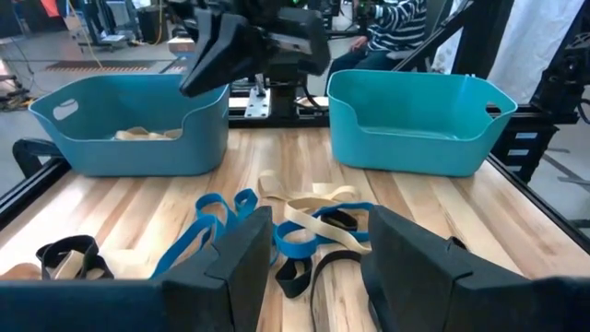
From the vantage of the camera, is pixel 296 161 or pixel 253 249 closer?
pixel 253 249

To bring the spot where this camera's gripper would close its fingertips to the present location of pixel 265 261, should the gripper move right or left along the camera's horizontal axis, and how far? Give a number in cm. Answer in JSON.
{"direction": "left", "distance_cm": 2.0}

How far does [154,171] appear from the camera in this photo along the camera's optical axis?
1.556 feet

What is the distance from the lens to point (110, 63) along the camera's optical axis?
4284 mm

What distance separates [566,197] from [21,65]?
6.089m

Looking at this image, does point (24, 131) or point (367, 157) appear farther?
point (24, 131)

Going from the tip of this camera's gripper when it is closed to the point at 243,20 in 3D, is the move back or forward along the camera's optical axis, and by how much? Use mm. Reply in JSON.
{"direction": "forward", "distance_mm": 137}

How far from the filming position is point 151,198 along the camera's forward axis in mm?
437

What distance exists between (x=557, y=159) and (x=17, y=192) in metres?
3.010

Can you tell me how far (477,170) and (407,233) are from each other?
50.3 cm

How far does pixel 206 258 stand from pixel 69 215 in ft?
1.471

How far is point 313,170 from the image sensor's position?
0.503 meters

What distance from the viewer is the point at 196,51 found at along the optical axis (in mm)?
269

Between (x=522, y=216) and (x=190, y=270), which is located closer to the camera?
(x=190, y=270)

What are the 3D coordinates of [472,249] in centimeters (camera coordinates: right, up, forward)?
(21.1, -9.7, 35.7)

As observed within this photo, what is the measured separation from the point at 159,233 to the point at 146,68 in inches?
173.26

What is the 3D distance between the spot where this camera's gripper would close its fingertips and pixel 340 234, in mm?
255

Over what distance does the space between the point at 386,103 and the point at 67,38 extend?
6.593 m

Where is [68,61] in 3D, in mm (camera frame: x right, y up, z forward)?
(-3370, 1588, 4360)

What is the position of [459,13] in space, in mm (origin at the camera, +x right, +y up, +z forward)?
(291, 278, 529)

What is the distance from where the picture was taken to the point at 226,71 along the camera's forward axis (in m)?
0.266

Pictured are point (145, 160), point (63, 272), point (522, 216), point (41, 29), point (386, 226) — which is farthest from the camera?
point (41, 29)

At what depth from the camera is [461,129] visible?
58.0cm

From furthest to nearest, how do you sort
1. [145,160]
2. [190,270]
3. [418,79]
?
[418,79], [145,160], [190,270]

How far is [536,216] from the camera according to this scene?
40.6cm

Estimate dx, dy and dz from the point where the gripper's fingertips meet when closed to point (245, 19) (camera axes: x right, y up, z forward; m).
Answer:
(-0.053, 0.142, 0.137)

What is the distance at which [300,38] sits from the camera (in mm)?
243
